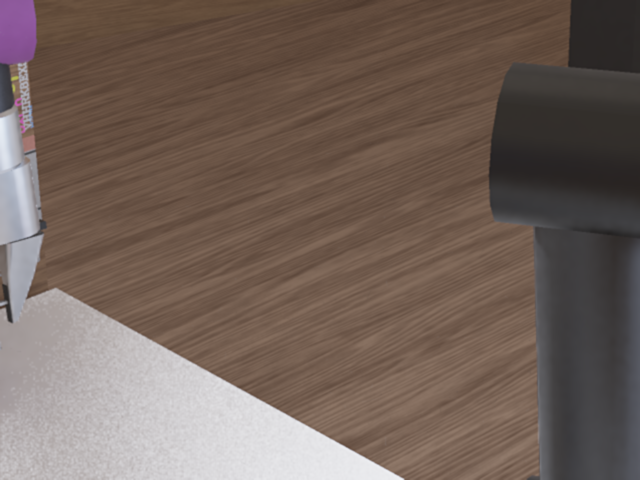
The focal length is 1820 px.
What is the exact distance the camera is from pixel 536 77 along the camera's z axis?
1009mm

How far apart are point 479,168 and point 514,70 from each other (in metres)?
2.881

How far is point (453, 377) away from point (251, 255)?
1.978 feet

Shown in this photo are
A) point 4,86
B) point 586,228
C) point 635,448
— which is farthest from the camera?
point 4,86

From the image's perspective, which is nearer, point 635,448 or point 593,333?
point 593,333

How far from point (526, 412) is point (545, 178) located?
202.1 cm

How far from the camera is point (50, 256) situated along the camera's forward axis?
11.607 feet

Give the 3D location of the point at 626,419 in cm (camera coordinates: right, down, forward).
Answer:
(18.8, 11.0, 111.7)

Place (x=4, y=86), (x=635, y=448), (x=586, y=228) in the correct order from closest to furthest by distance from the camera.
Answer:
(x=586, y=228)
(x=635, y=448)
(x=4, y=86)

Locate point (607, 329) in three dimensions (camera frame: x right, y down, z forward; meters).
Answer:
(0.168, 0.052, 1.066)

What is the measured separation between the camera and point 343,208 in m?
3.717

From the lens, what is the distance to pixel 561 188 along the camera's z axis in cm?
99.4

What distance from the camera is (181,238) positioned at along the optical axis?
360.1 cm

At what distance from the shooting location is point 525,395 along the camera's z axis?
9.932ft

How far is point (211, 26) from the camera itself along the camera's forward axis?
15.643 feet

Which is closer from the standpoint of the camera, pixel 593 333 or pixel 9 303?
pixel 593 333

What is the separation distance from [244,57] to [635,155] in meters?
3.613

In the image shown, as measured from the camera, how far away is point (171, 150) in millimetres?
4011

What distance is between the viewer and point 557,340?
108.5 centimetres

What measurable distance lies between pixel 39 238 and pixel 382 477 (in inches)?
16.24

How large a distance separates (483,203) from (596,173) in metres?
2.749

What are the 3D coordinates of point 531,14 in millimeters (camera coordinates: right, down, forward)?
(558, -595, 4811)
